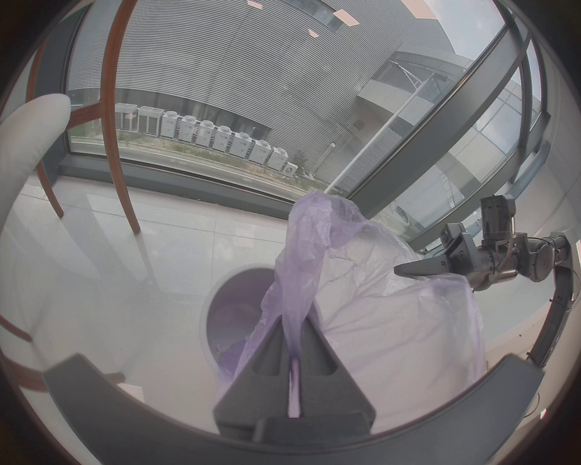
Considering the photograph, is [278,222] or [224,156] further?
[278,222]

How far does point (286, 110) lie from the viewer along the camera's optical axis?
17.86 inches

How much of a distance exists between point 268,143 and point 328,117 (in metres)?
0.244

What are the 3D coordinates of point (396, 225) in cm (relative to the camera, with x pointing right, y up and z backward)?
(95.4, 6.4, -124.7)

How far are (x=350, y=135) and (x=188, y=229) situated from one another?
71.4 centimetres

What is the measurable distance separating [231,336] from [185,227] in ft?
1.236

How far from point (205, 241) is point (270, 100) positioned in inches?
20.25

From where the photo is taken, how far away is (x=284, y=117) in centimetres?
47.4

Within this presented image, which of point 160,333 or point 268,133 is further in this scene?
point 268,133

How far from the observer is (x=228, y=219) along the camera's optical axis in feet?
1.936

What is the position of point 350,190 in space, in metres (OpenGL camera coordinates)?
(0.327, 0.230, -0.804)

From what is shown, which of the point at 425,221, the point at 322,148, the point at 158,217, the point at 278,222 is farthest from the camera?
the point at 425,221

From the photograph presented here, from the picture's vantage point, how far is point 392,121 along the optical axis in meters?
0.507

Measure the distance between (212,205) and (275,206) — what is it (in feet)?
0.896

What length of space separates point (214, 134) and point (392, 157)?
30.50 inches

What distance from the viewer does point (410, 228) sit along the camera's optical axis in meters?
1.356

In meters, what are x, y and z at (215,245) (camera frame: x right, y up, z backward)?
(-0.255, -0.042, -0.503)

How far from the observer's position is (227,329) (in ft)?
1.235

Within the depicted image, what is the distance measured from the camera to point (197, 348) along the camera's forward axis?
1.007 feet

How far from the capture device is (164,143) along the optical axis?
430mm

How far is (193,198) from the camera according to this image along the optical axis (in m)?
0.548

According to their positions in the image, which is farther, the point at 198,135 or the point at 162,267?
the point at 198,135

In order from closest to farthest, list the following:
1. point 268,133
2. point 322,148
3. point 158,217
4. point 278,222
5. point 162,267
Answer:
1. point 162,267
2. point 158,217
3. point 268,133
4. point 322,148
5. point 278,222
